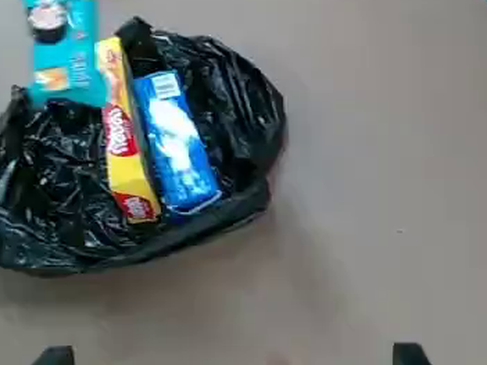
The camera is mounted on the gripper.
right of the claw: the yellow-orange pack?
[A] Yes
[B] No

B

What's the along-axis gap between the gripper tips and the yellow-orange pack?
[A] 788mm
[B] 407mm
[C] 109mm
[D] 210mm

B

